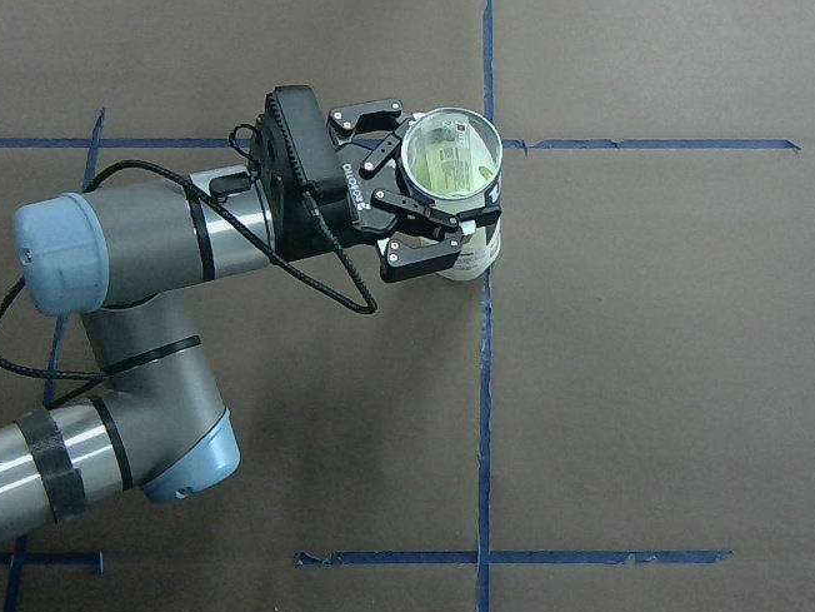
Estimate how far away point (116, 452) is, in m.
0.620
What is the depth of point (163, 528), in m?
0.763
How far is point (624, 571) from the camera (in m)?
0.755
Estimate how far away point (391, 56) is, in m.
0.935
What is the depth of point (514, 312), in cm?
83.2
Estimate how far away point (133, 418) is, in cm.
63.1
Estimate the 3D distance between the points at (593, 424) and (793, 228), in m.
0.281
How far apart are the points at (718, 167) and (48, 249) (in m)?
0.617
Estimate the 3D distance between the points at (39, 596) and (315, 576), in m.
0.231
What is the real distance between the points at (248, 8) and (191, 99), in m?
0.125
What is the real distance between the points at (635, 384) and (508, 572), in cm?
20.2
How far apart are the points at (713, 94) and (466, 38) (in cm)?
26.9
